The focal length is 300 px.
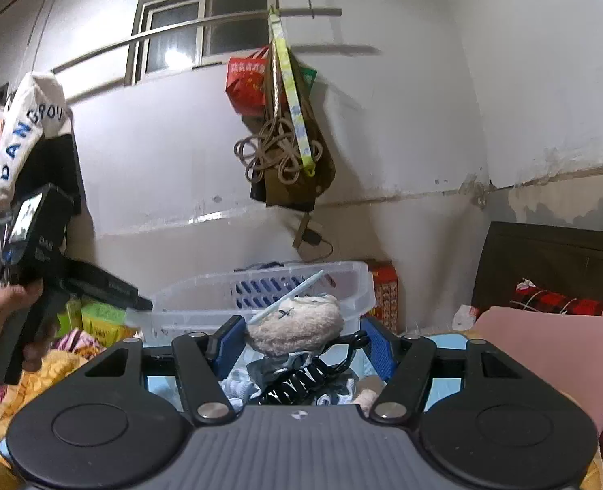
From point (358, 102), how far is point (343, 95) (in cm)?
6.9

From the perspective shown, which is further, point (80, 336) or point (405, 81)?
point (405, 81)

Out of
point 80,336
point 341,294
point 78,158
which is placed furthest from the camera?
point 78,158

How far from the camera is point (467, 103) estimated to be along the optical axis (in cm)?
115.8

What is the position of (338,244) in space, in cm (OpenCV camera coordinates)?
(14.6, -0.2, 119.9)

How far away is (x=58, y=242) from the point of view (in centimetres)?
19.5

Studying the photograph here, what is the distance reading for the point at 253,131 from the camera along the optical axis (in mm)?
1147

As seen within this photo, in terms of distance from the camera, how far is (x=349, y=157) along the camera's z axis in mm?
1176

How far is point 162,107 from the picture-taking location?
44.28 inches

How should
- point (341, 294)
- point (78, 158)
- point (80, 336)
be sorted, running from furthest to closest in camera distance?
point (78, 158) > point (80, 336) > point (341, 294)

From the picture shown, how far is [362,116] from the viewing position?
3.813 ft

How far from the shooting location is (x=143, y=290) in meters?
1.184

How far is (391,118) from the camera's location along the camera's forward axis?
45.90 inches

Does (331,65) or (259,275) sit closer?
(259,275)

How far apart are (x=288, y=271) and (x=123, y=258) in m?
1.058

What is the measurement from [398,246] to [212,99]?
0.996 metres

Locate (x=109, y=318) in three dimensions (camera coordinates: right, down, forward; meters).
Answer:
(-0.804, 0.304, 1.051)

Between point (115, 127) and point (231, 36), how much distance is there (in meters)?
0.689

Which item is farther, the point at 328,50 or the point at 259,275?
the point at 328,50

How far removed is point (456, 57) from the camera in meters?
1.137

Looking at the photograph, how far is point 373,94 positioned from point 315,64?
0.916 ft

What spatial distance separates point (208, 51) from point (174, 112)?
360 mm

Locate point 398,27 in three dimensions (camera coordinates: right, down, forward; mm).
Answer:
(468, -1059, 1127)
